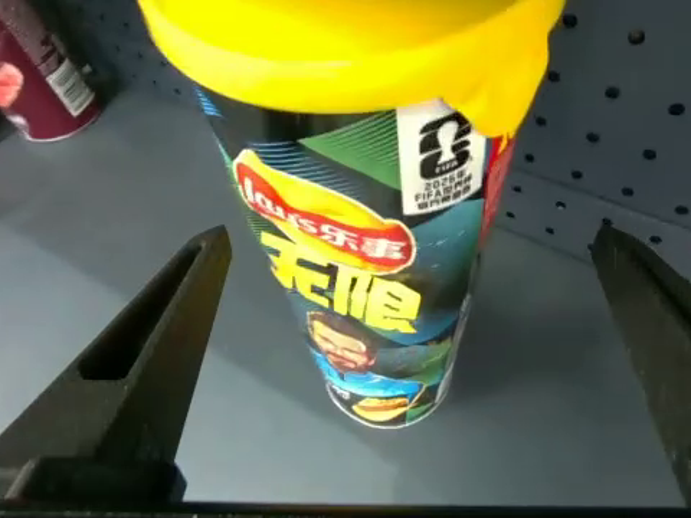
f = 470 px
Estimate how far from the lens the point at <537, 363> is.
9.7 inches
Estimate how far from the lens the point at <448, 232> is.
3.9 inches
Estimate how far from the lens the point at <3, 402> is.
10.3 inches
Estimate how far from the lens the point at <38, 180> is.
14.0 inches
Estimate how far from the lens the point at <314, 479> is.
8.9 inches
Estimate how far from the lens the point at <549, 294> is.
10.5 inches
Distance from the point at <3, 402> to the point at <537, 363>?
11.1 inches
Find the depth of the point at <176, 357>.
3.8 inches
